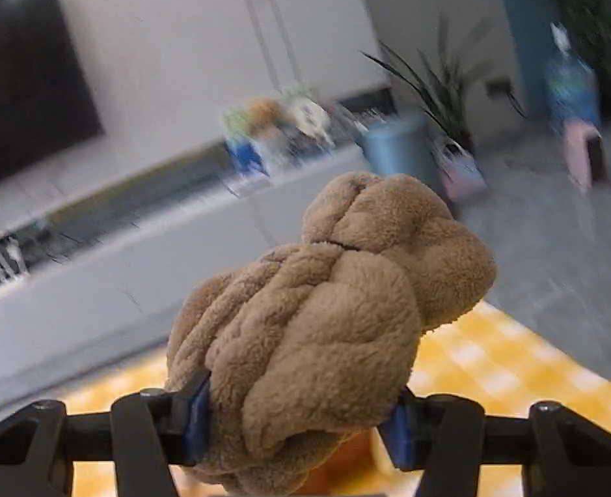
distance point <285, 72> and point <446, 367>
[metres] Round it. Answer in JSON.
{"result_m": 1.72}

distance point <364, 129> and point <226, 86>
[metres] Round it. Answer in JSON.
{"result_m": 0.59}

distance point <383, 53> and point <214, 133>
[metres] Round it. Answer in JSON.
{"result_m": 0.82}

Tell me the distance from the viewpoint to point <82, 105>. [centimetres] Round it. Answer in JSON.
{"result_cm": 163}

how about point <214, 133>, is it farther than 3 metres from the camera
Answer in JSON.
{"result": false}

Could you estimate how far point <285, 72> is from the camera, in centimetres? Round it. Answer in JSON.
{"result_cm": 193}

